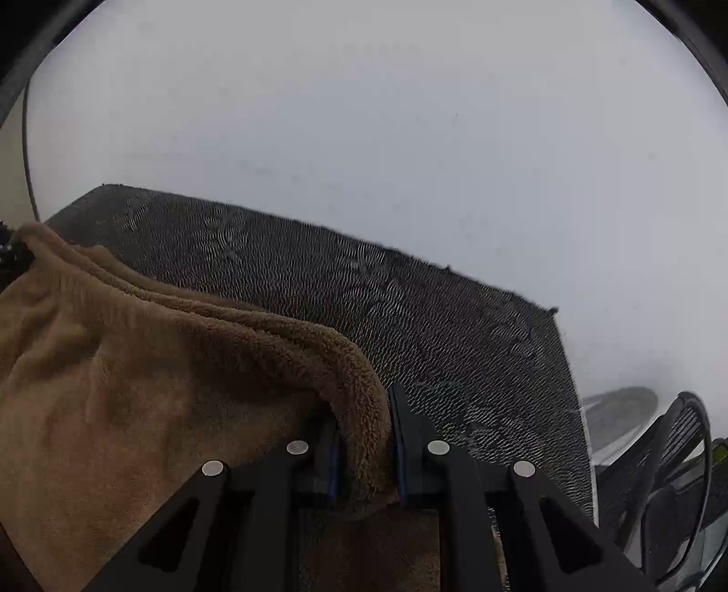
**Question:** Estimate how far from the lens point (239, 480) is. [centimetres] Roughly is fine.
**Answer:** 6 cm

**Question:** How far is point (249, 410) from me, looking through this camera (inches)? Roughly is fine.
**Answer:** 4 in

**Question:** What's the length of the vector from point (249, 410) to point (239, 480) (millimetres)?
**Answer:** 53 mm

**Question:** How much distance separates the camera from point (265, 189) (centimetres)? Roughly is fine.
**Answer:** 27 cm

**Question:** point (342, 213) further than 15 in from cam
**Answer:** No

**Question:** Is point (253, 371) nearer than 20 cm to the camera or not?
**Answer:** Yes

